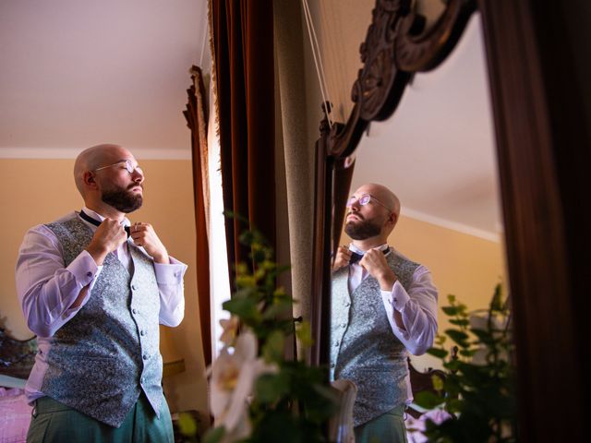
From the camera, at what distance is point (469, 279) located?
58cm

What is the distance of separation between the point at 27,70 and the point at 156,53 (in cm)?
78

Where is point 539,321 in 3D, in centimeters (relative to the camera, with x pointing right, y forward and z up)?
(19, 45, -8)

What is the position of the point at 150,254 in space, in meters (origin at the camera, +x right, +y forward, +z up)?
(-0.47, 1.86, -0.11)

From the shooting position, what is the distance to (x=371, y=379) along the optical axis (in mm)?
842

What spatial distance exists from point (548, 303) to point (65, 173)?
449cm

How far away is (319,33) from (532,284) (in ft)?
3.44

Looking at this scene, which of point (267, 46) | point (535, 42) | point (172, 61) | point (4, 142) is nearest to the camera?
point (535, 42)

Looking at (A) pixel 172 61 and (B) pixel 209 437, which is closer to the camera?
(B) pixel 209 437

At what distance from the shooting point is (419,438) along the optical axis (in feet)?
2.27

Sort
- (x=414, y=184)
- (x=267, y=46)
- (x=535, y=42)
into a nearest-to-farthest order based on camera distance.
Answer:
(x=535, y=42) < (x=414, y=184) < (x=267, y=46)

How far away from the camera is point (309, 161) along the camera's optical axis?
1.50 metres

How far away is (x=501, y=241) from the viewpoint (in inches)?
19.8

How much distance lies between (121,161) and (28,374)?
2604mm

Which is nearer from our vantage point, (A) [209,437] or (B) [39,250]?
(A) [209,437]

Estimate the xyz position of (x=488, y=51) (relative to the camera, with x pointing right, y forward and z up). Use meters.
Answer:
(0.17, 0.52, 0.15)

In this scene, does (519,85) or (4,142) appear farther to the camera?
(4,142)

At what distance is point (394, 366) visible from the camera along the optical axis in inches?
30.3

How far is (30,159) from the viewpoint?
441cm

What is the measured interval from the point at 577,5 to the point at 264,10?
1.04m

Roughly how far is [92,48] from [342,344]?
113 inches

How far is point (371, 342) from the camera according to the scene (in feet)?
2.76

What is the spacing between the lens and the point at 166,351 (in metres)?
4.21
